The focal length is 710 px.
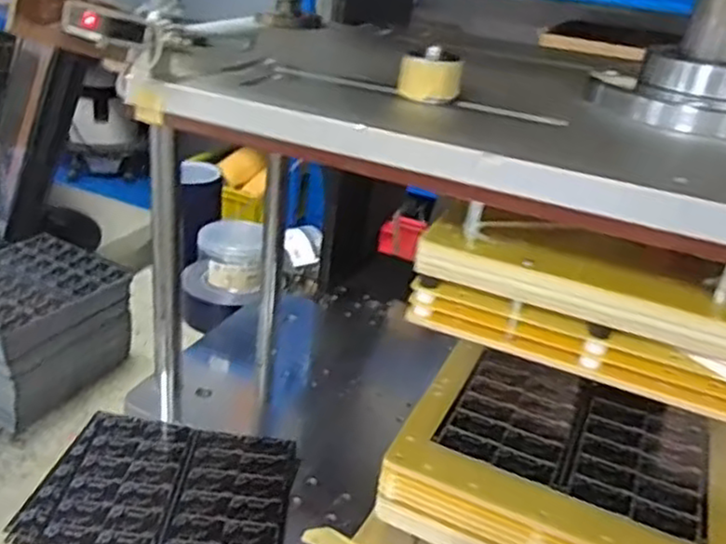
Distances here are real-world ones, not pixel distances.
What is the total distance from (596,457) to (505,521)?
0.083 m

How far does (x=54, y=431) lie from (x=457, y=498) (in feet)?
1.369

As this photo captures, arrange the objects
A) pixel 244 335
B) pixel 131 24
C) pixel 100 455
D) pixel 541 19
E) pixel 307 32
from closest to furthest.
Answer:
pixel 131 24, pixel 100 455, pixel 307 32, pixel 244 335, pixel 541 19

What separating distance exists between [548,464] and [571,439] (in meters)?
0.033

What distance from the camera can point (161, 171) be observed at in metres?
0.539

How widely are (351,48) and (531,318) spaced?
1.140 ft

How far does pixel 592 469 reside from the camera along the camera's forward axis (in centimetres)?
46.9

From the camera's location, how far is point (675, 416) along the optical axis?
0.535 m

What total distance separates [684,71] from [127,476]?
0.465 metres

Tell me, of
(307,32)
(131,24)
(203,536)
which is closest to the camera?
(131,24)

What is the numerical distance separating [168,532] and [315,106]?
0.993 ft

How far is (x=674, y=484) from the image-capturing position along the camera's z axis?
0.468 metres

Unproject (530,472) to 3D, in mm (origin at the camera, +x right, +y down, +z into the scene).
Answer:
(102, 126, 457)

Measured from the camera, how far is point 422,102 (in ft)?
1.370

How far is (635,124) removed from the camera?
17.58 inches

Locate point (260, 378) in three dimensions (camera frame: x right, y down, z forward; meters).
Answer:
(-0.113, 0.114, 0.761)

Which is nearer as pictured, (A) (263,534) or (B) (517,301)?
(B) (517,301)

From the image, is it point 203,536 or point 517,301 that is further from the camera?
point 203,536

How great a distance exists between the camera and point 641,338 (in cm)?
37.4

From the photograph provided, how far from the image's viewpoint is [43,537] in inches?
18.07

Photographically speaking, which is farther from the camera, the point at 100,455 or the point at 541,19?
the point at 541,19

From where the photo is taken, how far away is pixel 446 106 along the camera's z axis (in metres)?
0.423

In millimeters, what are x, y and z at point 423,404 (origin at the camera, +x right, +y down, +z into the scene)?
(41, 94, 511)
